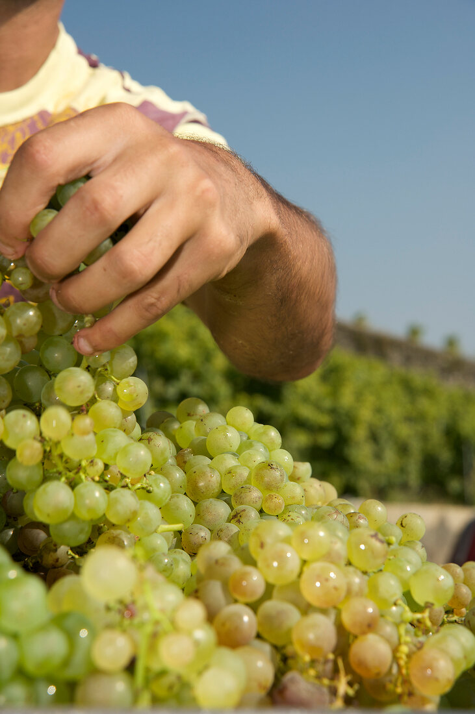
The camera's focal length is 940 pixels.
The green grape at [105, 690] appears at a camera distance of 242 mm.
